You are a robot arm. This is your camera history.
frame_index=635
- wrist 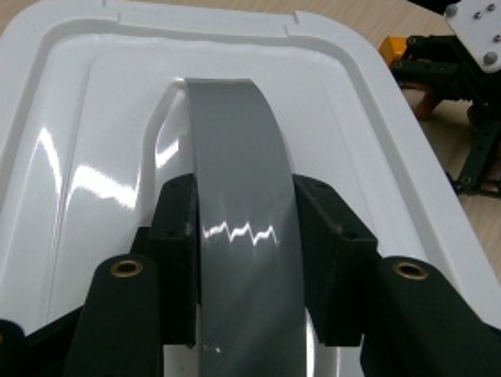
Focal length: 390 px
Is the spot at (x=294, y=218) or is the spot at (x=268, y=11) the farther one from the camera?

Of the spot at (x=294, y=218) and the spot at (x=268, y=11), the more distant from the viewpoint is the spot at (x=268, y=11).

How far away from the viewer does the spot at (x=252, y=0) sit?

The spot at (x=252, y=0) is at a depth of 43.1 cm.

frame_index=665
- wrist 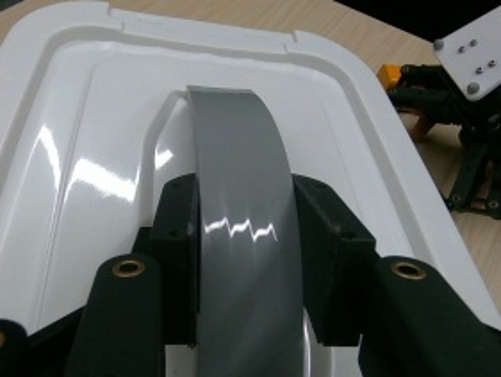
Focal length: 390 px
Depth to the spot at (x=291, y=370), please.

In camera coordinates, the spot at (x=291, y=370) has a depth of 8.3 cm.

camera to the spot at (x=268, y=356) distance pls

The spot at (x=268, y=356) lies at roughly 8.2 cm from the camera.

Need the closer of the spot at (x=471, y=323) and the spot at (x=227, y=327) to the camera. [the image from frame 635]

Weighing the spot at (x=471, y=323) against the spot at (x=227, y=327) for camera distance, the nearer is the spot at (x=471, y=323).

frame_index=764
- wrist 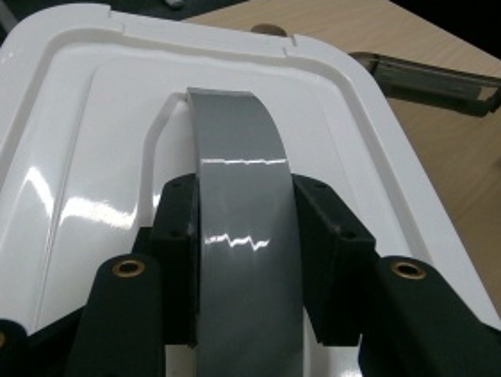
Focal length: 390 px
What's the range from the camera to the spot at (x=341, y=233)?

The distance from the camera to the spot at (x=341, y=233) is 7.8 cm.

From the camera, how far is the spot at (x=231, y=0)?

Along the camera's viewing axis, the spot at (x=231, y=0) is 198.8 cm out.

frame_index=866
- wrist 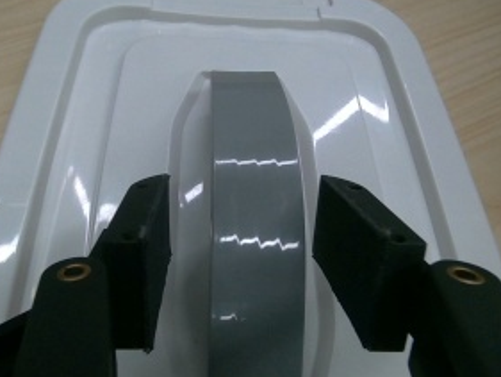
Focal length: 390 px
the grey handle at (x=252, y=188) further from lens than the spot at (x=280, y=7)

no

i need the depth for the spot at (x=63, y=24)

Along the camera's viewing axis, the spot at (x=63, y=24) is 16.2 cm out.

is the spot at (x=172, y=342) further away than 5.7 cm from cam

yes

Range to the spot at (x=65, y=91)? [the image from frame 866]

From where the picture was taken, the spot at (x=65, y=91) is about 15.0 cm away.

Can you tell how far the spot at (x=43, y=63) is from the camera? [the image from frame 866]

The spot at (x=43, y=63) appears at a camera distance of 15.2 cm.

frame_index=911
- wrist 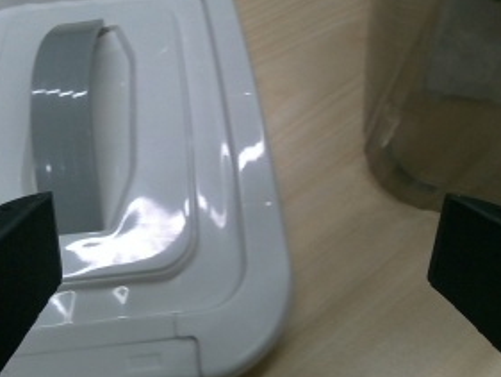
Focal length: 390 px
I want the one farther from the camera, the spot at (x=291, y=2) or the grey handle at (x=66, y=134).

Between the spot at (x=291, y=2) and the grey handle at (x=66, y=134), the one lying at greater depth is the spot at (x=291, y=2).

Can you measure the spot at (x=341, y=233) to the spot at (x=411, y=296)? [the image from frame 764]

From the spot at (x=341, y=233) to the spot at (x=411, y=296) it is 1.6 cm.

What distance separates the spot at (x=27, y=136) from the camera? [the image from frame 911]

The camera sees the spot at (x=27, y=136) at a depth of 18.4 cm.

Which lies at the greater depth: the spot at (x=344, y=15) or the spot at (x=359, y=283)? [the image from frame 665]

Of the two, the spot at (x=344, y=15) and the spot at (x=359, y=283), the farther is the spot at (x=344, y=15).

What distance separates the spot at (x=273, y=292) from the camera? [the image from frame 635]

The spot at (x=273, y=292) is at a depth of 8.5 cm.

